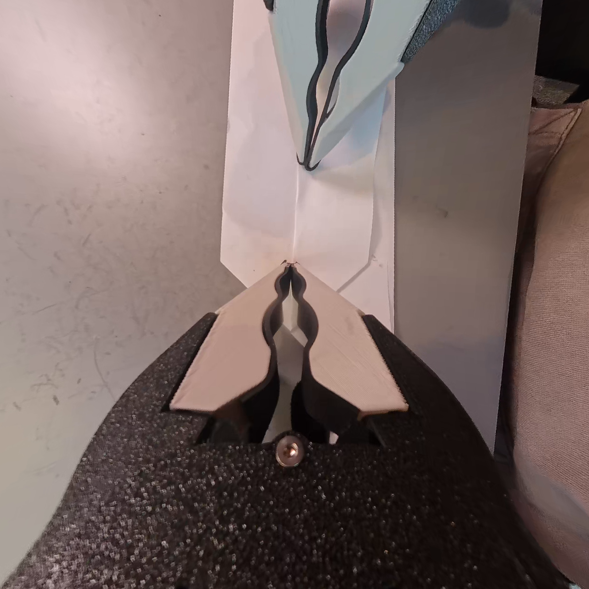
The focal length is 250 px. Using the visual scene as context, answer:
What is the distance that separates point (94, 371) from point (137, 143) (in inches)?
5.58

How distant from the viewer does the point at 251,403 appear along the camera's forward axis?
6.7 centimetres

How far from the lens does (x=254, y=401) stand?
0.221 feet

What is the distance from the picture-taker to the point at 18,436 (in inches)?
5.59

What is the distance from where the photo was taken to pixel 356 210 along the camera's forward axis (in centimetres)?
15.8

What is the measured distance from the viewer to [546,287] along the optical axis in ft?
0.464

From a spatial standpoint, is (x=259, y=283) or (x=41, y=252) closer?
(x=259, y=283)

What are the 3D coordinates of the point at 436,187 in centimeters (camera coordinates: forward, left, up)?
(16.1, -9.3, 7.0)

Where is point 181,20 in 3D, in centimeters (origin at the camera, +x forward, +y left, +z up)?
(16.1, 7.4, 17.8)

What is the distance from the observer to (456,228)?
0.523ft

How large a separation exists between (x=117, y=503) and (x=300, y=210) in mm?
149

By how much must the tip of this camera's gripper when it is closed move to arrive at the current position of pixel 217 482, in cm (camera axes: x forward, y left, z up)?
(-10.5, 1.5, -5.1)

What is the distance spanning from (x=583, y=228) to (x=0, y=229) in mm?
332

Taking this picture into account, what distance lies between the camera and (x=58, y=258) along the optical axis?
0.149 metres

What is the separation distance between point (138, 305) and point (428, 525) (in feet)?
0.533

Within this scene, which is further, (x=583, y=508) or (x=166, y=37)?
(x=166, y=37)

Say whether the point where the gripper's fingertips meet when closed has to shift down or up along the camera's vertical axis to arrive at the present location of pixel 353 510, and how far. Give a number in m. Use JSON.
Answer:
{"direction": "down", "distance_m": 0.053}

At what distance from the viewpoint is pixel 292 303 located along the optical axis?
6.03 inches

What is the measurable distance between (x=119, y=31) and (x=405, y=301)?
0.251m

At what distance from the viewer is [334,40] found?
0.538 feet

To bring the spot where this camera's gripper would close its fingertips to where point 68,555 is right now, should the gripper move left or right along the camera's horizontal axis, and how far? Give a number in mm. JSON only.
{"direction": "left", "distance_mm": 37}

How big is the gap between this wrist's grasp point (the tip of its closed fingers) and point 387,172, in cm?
8.9

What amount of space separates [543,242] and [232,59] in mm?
226

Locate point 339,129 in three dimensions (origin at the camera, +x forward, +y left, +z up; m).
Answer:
(0.131, -0.024, 0.087)

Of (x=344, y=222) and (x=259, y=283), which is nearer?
(x=259, y=283)
